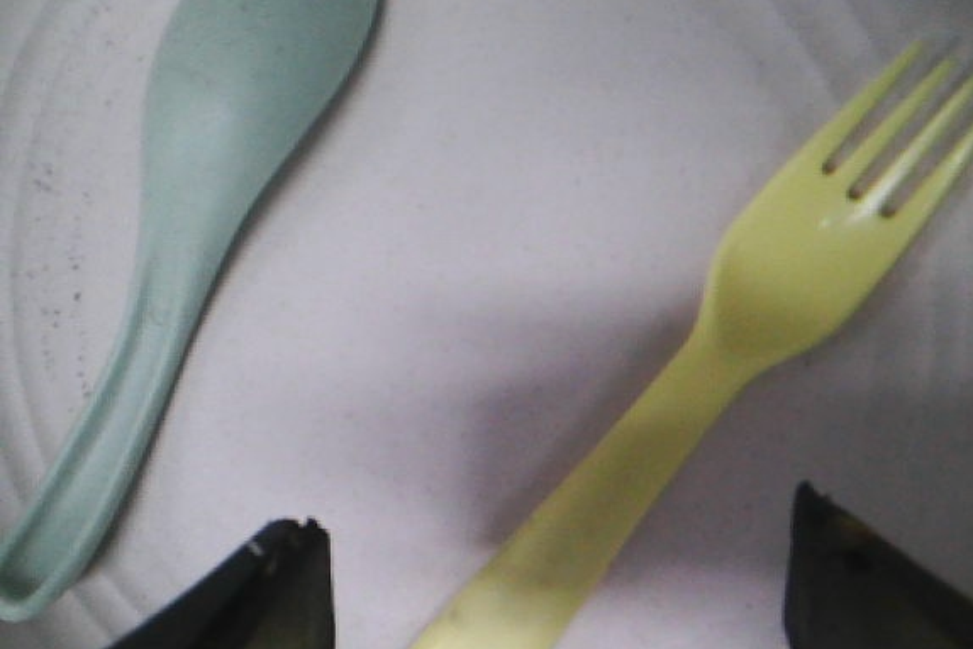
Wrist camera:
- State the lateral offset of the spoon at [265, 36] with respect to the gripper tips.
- left by 4.9 centimeters
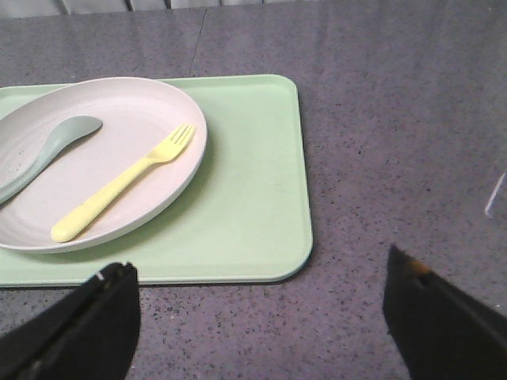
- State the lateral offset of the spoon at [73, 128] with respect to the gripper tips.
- left by 18.5 centimeters
